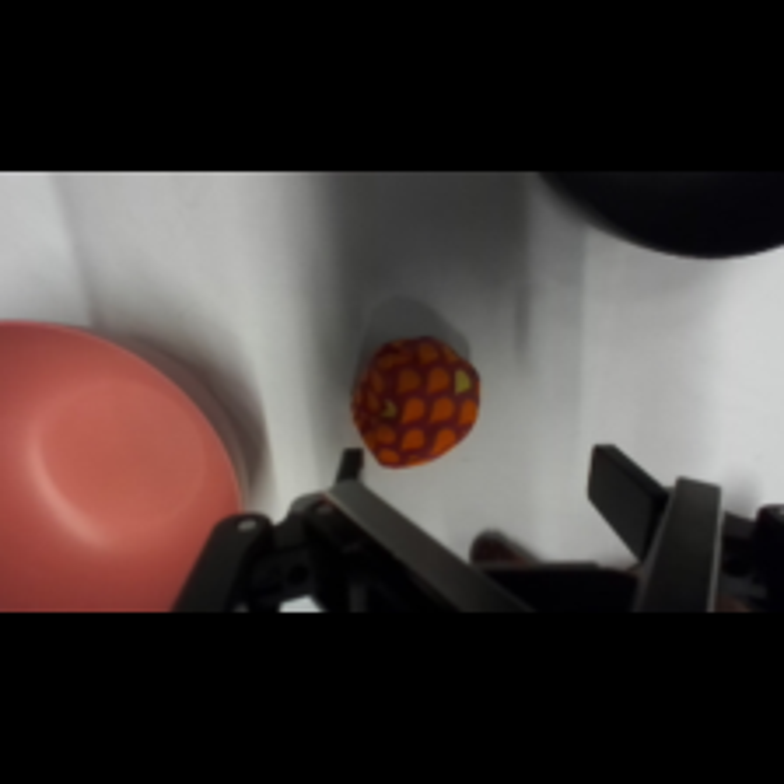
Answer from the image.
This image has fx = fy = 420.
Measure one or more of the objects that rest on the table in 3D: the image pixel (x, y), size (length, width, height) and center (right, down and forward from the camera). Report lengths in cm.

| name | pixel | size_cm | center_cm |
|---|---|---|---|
| orange patterned ball | [418, 400] | [6.2, 5.6, 4.8] | [1.0, 0.2, 22.3] |

